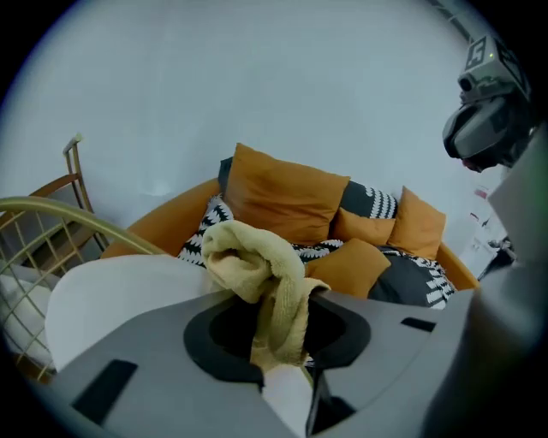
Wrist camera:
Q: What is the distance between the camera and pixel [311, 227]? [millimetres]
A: 527
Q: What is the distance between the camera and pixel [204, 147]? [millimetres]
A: 652
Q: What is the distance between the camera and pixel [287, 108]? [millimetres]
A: 535
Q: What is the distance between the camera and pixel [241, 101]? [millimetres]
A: 522
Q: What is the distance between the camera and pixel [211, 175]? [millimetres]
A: 737
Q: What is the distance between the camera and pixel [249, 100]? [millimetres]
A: 520
